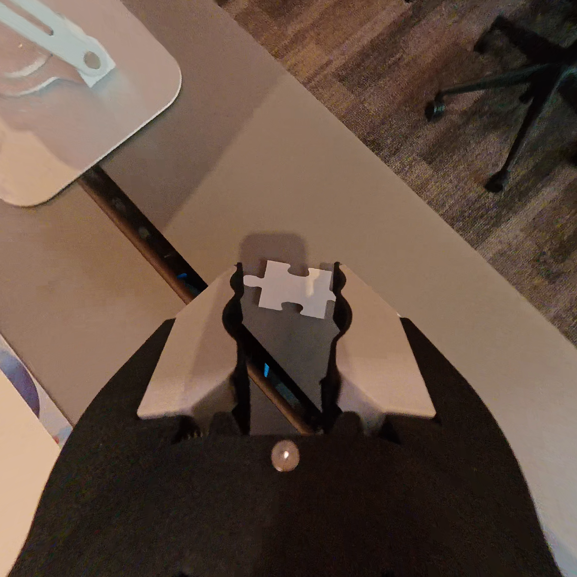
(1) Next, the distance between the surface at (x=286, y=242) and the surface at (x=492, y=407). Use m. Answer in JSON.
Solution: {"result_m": 0.182}
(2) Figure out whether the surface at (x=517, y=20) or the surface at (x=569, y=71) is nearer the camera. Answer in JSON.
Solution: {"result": "surface at (x=569, y=71)"}
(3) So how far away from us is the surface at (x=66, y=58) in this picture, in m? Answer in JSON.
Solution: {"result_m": 0.159}
